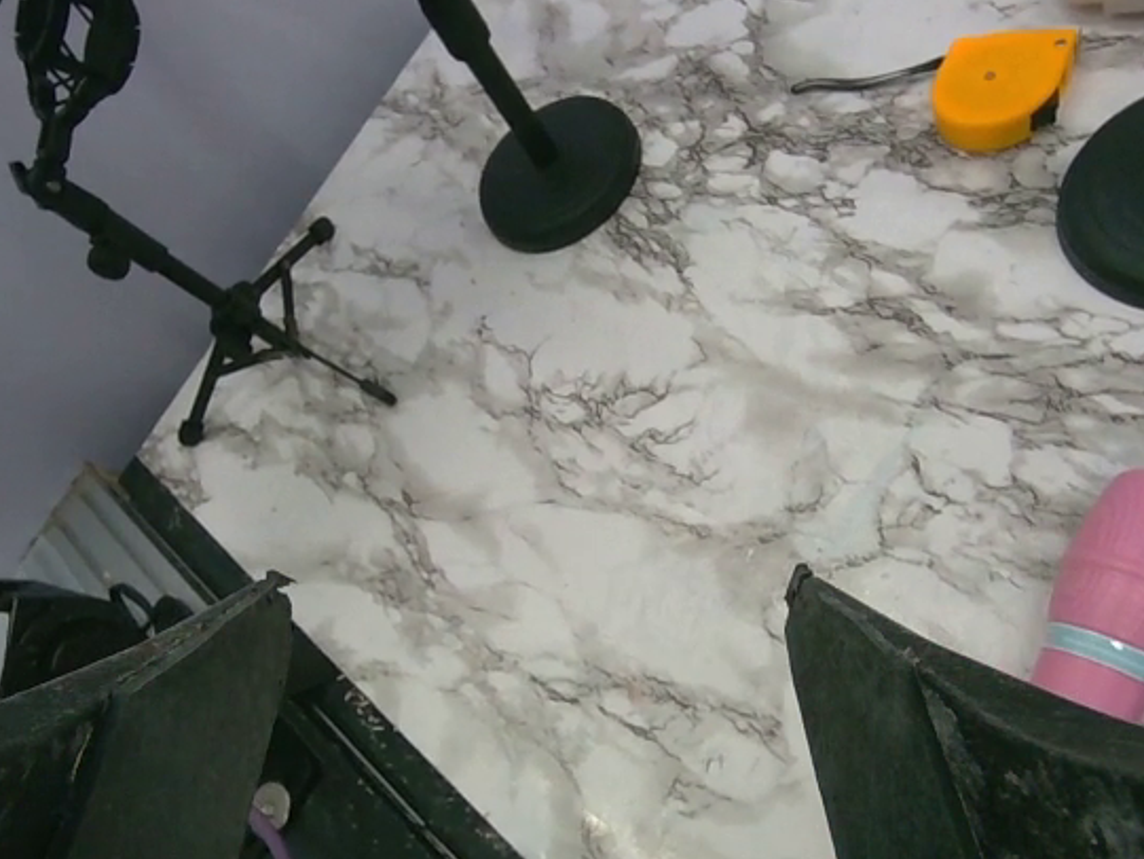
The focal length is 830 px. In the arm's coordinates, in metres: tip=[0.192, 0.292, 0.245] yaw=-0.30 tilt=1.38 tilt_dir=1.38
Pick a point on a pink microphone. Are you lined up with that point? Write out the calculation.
Pink microphone: at (1140, 570)
Where the gripper would land if lowered vertically: (828, 772)
Error right in the image ≈ 0.118 m
Error up in the image ≈ 0.047 m
Image right, in the arm's axes = (cos(yaw), sin(yaw)) = (cos(-0.30), sin(-0.30)) = (0.955, -0.296)
Image up, in the arm's axes = (-sin(yaw), cos(yaw)) = (0.296, 0.955)
Move = error right · image right + error up · image up = 0.118 · (0.955, -0.296) + 0.047 · (0.296, 0.955) = (0.127, 0.010) m
New position = tip + move = (0.192, 0.292) + (0.127, 0.010) = (0.319, 0.302) m
Distance to move = √(0.127² + 0.010²) = 0.127 m
Lined up (within 0.02 m)? 0.127 ≥ 0.02, so no
